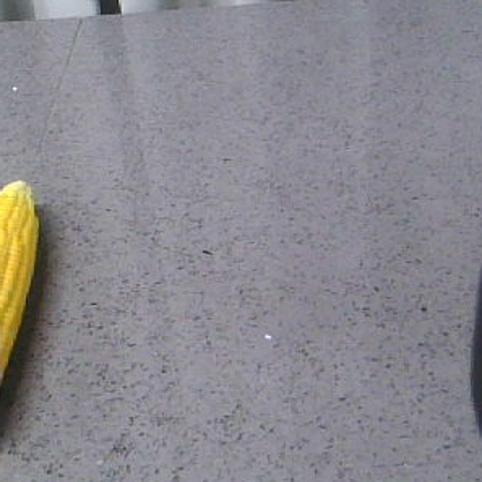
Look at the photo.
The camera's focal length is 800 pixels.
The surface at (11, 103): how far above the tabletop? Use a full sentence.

The surface at (11, 103) is 0.0 inches above the tabletop.

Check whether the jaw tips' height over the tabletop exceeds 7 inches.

yes

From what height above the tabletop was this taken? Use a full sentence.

The camera is 12.1 inches above the tabletop.

